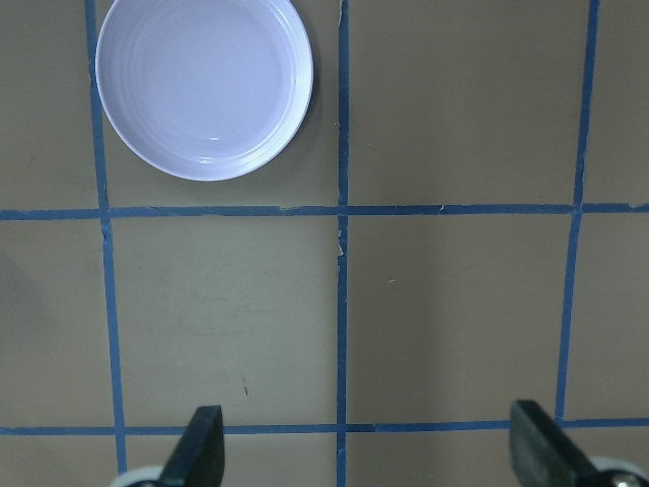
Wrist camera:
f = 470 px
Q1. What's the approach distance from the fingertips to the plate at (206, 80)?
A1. ~0.320 m

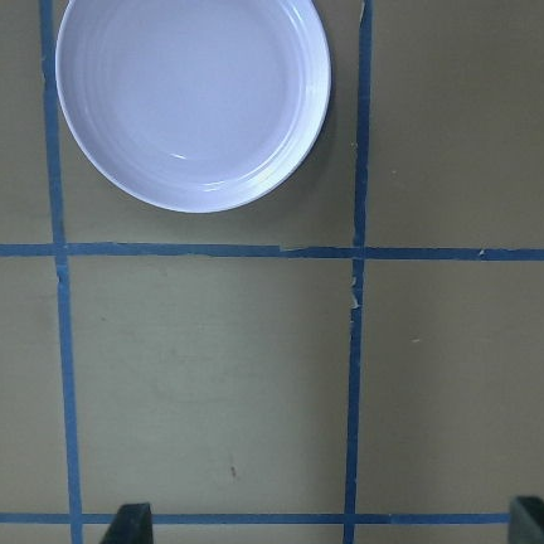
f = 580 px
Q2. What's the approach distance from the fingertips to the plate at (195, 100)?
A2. ~0.315 m

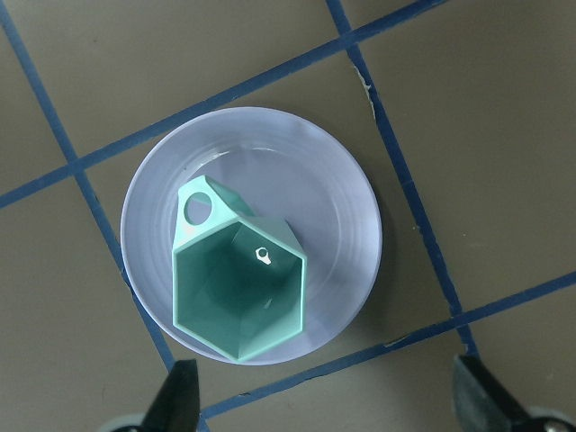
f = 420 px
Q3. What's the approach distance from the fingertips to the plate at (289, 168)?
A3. ~0.178 m

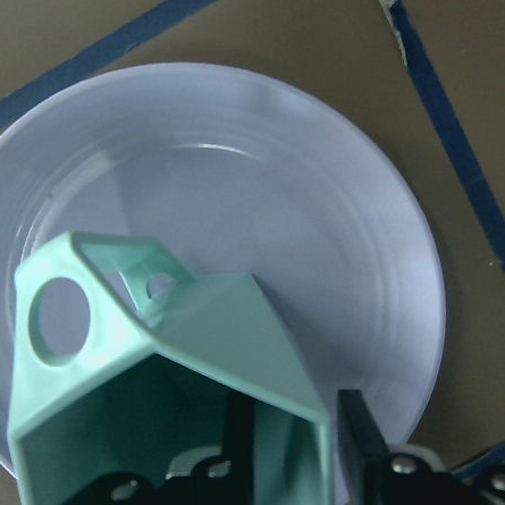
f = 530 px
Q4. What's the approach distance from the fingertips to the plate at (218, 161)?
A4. ~0.063 m

